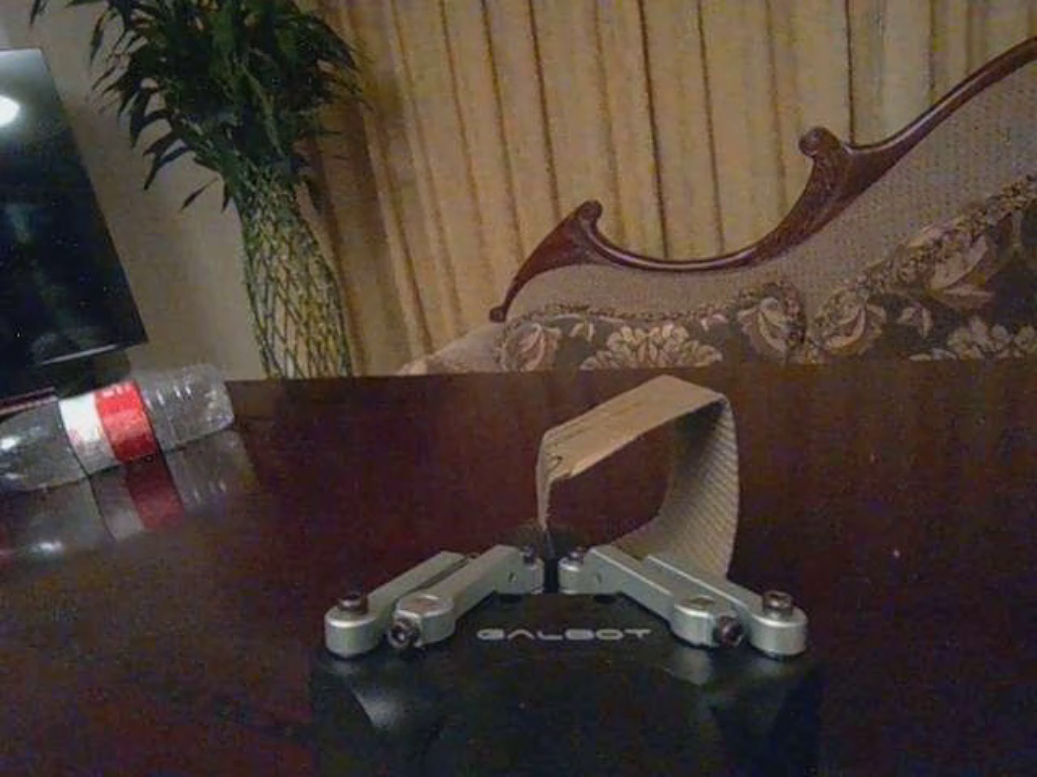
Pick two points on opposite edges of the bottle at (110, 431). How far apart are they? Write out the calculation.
True size ≈ 6.2 cm
Endpoints: (98, 391), (120, 462)
Size in the image = √((120 - 98)² + (462 - 391)²) = 74 px
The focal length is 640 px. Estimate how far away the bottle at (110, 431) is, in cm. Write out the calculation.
Distance from the camera = focal length × true size / size in the image = 640 × 6.2 / 74 = 53.6 cm
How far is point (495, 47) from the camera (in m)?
2.172
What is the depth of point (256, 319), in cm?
212.5
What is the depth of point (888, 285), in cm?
120.6
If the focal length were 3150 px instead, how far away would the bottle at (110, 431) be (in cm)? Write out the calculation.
Distance from the camera = focal length × true size / size in the image = 3150 × 6.2 / 74 = 263.9 cm
